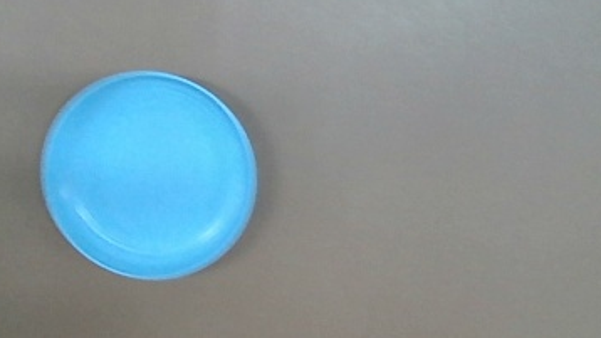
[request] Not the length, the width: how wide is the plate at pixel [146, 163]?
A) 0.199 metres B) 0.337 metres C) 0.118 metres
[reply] A
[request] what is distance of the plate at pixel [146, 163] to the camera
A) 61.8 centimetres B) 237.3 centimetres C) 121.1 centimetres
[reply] A
